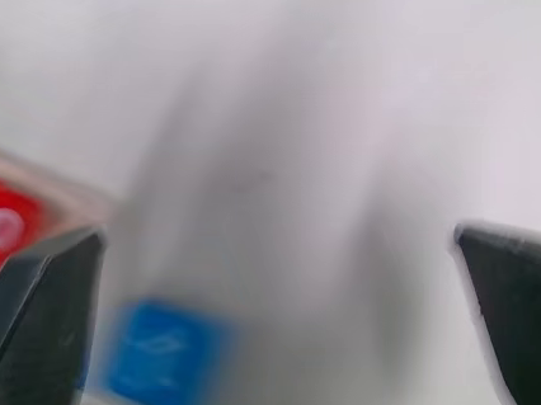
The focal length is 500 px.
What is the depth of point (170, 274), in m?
0.158
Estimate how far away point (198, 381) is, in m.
0.139
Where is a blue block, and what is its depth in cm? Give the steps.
Location: (163, 361)
Edge pixels: (113, 343), (214, 375)
Apparent span = sqrt((214 - 113)**2 + (375 - 343)**2) = 106 px
Actual span ~ 3.1 cm
Distance from the camera = focal length * actual span / apparent span = 500 * 3.1 / 106 = 14.6 cm
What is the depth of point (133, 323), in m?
0.149
